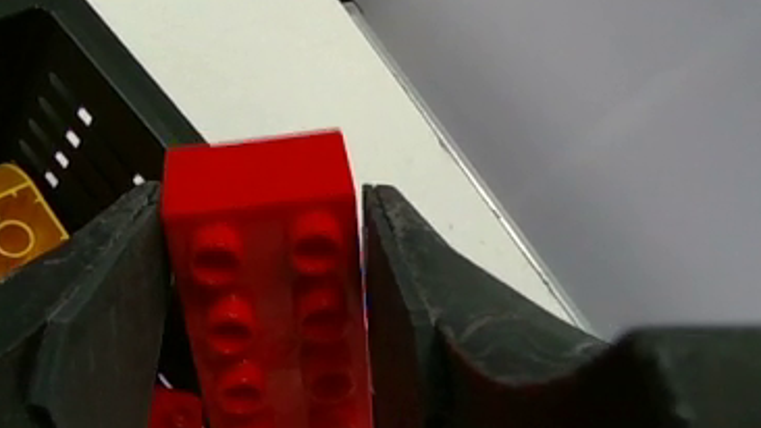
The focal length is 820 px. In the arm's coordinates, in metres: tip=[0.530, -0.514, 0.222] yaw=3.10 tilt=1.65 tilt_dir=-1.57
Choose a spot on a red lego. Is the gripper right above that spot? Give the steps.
Red lego: pixel (260, 210)
Spot straight below the gripper: (264, 201)
Gap right in the picture ≈ -0.007 m
Gap up in the picture ≈ -0.015 m
Picture right, in the arm's axes = (cos(yaw), sin(yaw)) = (cos(3.10), sin(3.10)) = (-0.999, 0.042)
Picture up, in the arm's axes = (-sin(yaw), cos(yaw)) = (-0.042, -0.999)
Move = gap right × picture right + gap up × picture up = -0.007 × (-0.999, 0.042) + (-0.015) × (-0.042, -0.999) = (0.008, 0.015) m
Target = tip + move = (0.530, -0.514) + (0.008, 0.015) = (0.538, -0.499) m
Distance to move = √(0.008² + 0.015²) = 0.017 m
Lined up (within 0.02 m)? 0.017 < 0.02, so yes
